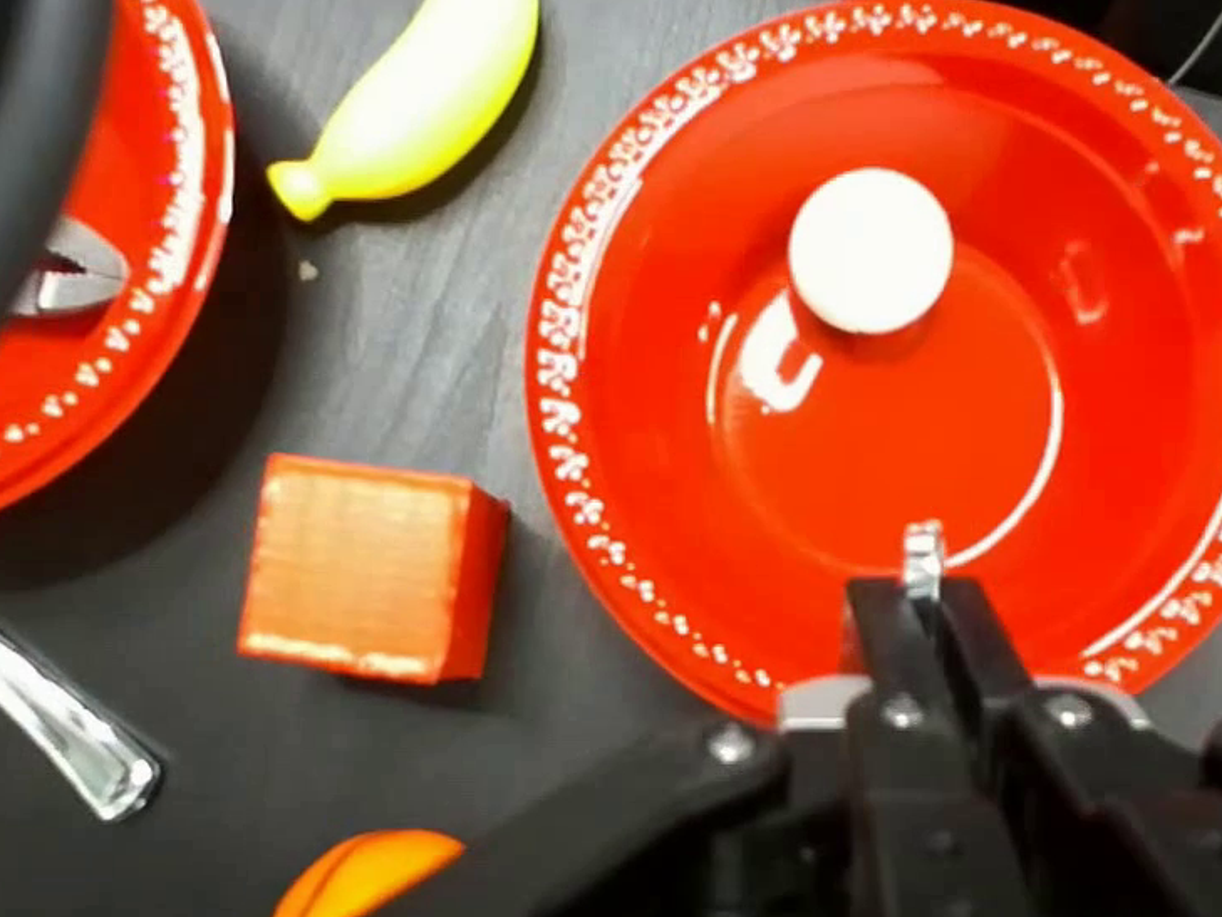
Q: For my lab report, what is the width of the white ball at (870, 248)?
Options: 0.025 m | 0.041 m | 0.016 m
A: 0.041 m
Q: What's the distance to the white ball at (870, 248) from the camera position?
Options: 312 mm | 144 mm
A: 312 mm
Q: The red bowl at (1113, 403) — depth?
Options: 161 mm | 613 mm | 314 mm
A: 314 mm
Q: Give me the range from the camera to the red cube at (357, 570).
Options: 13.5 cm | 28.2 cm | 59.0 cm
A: 28.2 cm
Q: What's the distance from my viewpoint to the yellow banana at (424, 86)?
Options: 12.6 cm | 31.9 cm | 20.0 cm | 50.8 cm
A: 31.9 cm
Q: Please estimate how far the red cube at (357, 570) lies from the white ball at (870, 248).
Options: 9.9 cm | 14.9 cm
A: 14.9 cm
